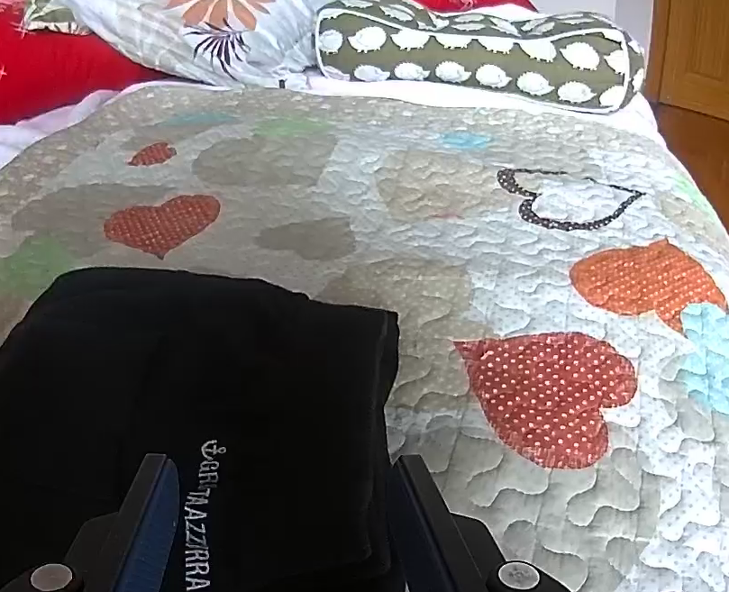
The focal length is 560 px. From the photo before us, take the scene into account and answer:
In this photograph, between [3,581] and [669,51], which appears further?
[669,51]

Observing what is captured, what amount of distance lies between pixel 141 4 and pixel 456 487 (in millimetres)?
703

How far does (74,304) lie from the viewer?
240 millimetres

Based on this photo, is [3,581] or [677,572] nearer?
[3,581]

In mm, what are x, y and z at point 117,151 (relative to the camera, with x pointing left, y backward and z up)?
(246, -513, 151)

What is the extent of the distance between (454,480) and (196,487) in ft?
0.350

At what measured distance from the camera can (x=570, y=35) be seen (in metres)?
0.577

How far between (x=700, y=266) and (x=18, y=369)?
0.410m

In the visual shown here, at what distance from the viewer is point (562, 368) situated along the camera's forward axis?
27.4 centimetres

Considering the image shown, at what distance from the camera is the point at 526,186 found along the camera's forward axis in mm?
428

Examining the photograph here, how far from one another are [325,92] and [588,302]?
46.0 centimetres

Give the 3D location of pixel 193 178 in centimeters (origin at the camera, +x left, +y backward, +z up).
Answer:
(14.6, -46.1, 10.3)

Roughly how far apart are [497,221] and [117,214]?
0.298 metres

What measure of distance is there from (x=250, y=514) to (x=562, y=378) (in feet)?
0.558

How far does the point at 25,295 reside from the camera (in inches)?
13.13

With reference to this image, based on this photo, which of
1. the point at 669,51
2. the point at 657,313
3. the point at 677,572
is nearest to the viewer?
the point at 677,572

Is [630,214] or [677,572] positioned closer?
[677,572]

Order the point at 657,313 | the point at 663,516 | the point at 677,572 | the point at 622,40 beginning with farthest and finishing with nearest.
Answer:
the point at 622,40 → the point at 657,313 → the point at 663,516 → the point at 677,572

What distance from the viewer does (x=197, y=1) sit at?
659 millimetres

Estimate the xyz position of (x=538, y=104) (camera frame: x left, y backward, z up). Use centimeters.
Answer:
(-21.2, -61.3, 22.6)

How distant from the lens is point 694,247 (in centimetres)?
36.1

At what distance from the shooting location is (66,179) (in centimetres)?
47.7

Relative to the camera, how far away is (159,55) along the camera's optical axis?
2.159 ft
